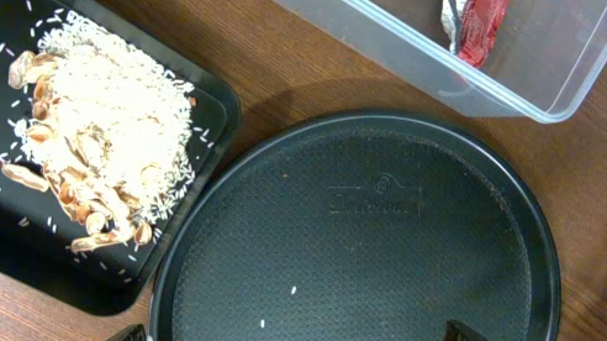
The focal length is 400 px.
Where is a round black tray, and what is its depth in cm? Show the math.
Pixel: (369, 215)
Edge pixels: (162, 269), (558, 264)
Apparent size = √((558 - 162)² + (269 - 264)²) = 396 px
Real size ≈ 35.4 cm
Distance = focal length × real size / apparent size = 400 × 35.4 / 396 = 35.8 cm
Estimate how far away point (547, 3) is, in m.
0.33
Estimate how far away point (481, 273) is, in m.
0.37
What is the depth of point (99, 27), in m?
0.29
